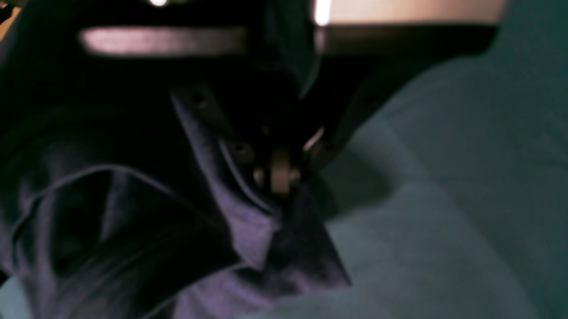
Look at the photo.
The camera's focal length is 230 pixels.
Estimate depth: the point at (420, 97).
0.131 meters

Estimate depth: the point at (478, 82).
0.125 meters

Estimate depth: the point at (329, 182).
0.143 meters

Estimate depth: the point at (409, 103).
0.132 meters

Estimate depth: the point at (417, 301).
0.140 meters

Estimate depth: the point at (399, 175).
0.136 meters

